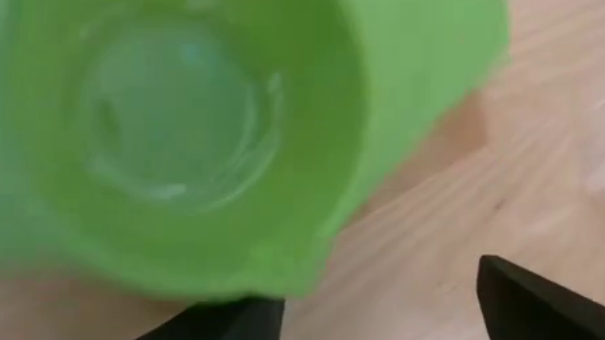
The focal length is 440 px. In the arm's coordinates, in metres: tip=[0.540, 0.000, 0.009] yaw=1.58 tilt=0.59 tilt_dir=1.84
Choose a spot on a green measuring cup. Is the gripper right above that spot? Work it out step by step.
Green measuring cup: at (194, 99)
Where the gripper would land: (372, 275)
Gap right in the picture ≈ -0.041 m
Gap up in the picture ≈ 0.044 m
Picture right, in the arm's axes = (cos(yaw), sin(yaw)) = (cos(1.58), sin(1.58)) = (-0.009, 1.000)
Picture up, in the arm's axes = (-sin(yaw), cos(yaw)) = (-1.000, -0.009)
Move = gap right · picture right + gap up · picture up = -0.041 · (-0.009, 1.000) + 0.044 · (-1.000, -0.009) = (-0.044, -0.041) m
Target = tip + move = (0.540, 0.000) + (-0.044, -0.041) = (0.496, -0.041) m
Length of the move = √((-0.044)² + (-0.041)²) = 0.060 m
Lined up (within 0.02 m)? 0.060 ≥ 0.02, so no
